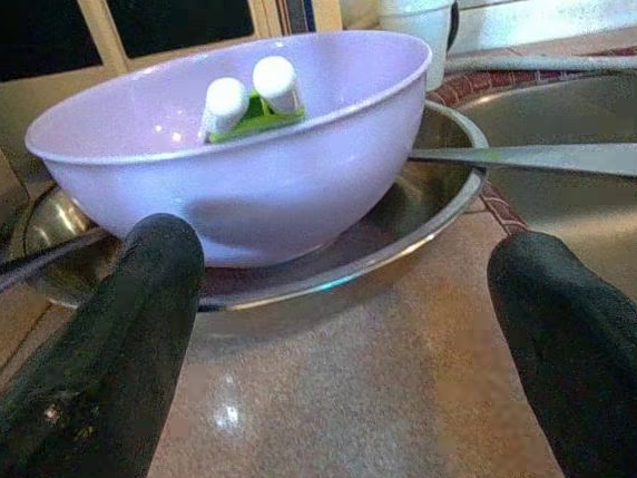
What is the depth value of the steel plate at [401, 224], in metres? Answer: Maybe 0.182 metres.
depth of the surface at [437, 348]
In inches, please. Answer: About 5.2 inches from the camera.
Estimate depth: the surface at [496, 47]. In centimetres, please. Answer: Roughly 41.1 centimetres.
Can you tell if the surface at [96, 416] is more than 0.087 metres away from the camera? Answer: no
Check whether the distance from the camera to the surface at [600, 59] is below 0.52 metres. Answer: yes
